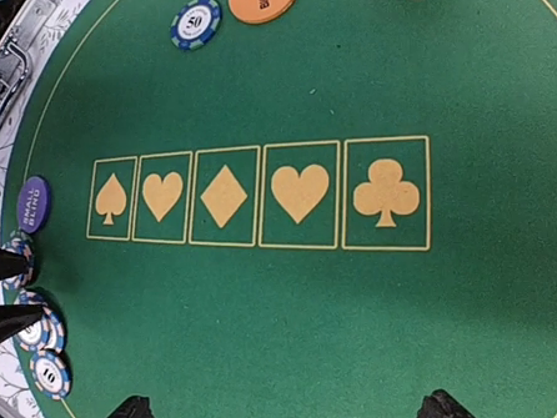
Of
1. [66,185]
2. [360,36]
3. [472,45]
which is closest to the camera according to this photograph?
[472,45]

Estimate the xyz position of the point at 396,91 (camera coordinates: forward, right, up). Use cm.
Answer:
(20.6, 6.0, 6.0)

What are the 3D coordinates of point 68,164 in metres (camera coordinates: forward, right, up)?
(0.300, -0.162, 0.034)

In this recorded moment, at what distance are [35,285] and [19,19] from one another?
0.252 meters

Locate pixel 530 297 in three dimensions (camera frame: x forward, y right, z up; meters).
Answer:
(0.168, 0.114, -0.041)

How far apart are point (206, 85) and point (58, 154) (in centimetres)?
14.5

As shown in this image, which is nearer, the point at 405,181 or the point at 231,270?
the point at 405,181

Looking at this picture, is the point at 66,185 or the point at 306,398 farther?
the point at 66,185

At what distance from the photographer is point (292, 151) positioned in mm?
225

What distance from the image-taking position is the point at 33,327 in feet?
0.899

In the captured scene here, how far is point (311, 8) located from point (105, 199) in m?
0.183

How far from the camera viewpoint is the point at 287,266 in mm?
218

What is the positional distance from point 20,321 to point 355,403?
20.4 cm

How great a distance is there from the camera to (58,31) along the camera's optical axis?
0.343m

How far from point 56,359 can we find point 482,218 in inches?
11.41

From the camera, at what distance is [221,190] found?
0.239 m

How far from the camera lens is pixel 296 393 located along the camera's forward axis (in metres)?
0.206

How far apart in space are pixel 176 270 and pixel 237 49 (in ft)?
0.454

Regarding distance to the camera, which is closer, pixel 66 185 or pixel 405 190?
pixel 405 190

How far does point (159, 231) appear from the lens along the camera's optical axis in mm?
254

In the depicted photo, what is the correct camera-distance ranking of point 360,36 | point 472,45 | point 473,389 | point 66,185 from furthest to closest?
1. point 66,185
2. point 360,36
3. point 472,45
4. point 473,389

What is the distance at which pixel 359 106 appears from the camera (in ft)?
0.699

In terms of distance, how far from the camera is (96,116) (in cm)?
29.3
